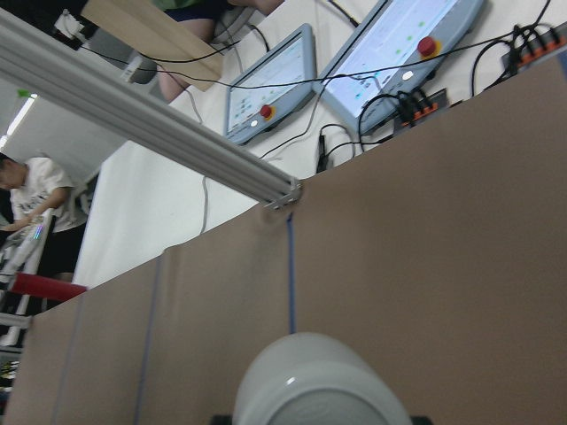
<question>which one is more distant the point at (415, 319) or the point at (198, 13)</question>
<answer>The point at (198, 13).</answer>
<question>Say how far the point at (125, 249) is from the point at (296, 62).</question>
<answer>80.4 cm.</answer>
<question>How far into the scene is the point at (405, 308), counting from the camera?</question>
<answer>47.3 cm.</answer>
